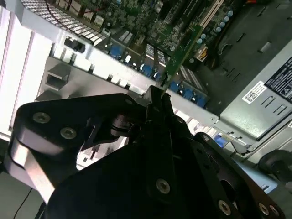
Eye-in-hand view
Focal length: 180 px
measured depth of the ram at [185, 45]:
6.1 inches.
pixel [10, 192] rearward offset from pixel [46, 29]:
52.5 inches.
depth of pixel [82, 12]:
10.8 inches.
measured depth of pixel [236, 199]:
3.6 inches.
